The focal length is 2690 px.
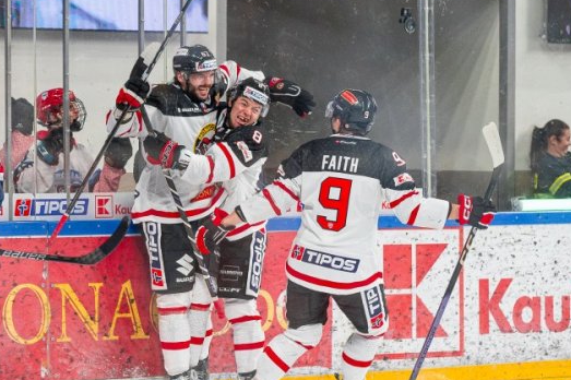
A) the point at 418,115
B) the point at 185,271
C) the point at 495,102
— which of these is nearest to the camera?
the point at 185,271

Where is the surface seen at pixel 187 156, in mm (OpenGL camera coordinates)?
(-363, 123, -9918)

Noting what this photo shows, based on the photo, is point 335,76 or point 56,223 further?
point 335,76

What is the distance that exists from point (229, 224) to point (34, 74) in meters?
1.57

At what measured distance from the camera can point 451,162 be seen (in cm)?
1293

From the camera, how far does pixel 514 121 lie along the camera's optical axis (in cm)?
1479

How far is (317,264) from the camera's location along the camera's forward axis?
32.1ft

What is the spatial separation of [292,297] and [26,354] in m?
1.15

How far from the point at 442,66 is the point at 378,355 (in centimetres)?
209

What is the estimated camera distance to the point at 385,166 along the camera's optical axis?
9767 mm

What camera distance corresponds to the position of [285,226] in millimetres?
11285

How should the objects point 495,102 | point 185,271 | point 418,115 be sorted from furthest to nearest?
point 495,102 > point 418,115 > point 185,271

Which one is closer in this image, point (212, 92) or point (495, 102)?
point (212, 92)

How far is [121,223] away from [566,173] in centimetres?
314

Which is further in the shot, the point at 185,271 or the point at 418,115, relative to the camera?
the point at 418,115

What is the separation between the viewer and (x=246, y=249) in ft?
34.5

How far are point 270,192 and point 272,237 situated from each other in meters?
1.34

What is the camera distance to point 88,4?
1183 centimetres

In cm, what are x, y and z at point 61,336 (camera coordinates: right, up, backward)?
(-88, -58, -1050)

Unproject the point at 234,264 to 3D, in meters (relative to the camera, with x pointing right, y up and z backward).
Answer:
(-0.20, -0.29, -10.51)

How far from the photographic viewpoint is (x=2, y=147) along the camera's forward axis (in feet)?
34.9

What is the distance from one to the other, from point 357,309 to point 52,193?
1.62m

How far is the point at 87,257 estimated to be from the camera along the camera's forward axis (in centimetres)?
1024
